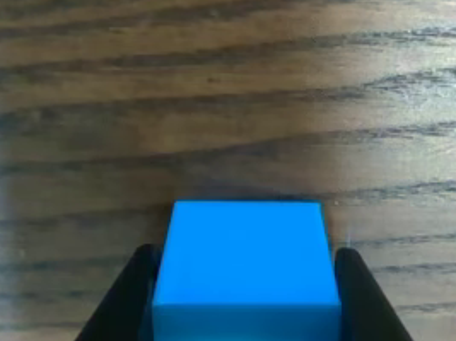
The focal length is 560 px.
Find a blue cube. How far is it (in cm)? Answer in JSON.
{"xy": [248, 302], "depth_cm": 7.8}
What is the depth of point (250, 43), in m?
0.087
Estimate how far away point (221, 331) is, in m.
0.078
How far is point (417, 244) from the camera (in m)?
0.101
